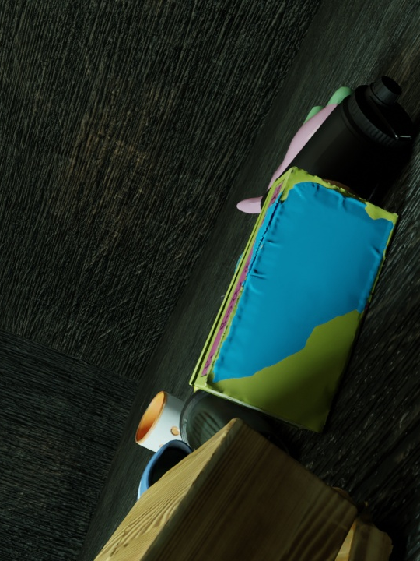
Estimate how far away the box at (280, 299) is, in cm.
66.8
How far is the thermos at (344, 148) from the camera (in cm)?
77.1
